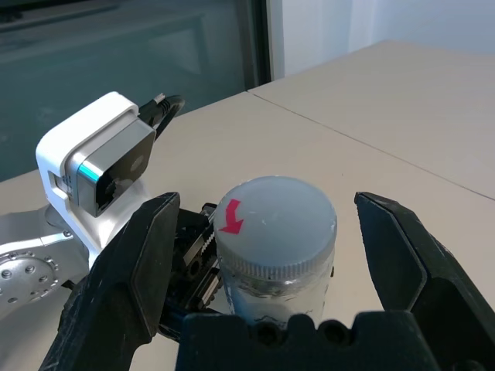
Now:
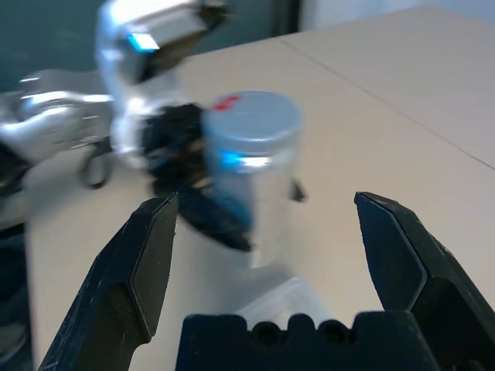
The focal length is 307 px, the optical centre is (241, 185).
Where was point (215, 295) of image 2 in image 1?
out of view
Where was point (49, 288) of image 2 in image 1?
out of view
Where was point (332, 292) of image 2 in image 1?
out of view
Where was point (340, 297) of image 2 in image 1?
out of view
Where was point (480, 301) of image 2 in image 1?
on the gripper
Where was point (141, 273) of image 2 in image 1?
on the gripper
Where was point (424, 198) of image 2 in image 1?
hidden
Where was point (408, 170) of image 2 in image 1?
hidden
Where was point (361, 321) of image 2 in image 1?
on the gripper
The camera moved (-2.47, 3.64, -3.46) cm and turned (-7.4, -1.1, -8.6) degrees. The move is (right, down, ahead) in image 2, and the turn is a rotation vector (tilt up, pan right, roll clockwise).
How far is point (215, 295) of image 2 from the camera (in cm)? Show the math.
Same point in image 1: out of view, so can't triangulate
Estimated depth ≈ 31.5 cm
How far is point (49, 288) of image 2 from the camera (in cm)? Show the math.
Same point in image 1: out of view, so can't triangulate
Estimated depth ≈ 32.1 cm
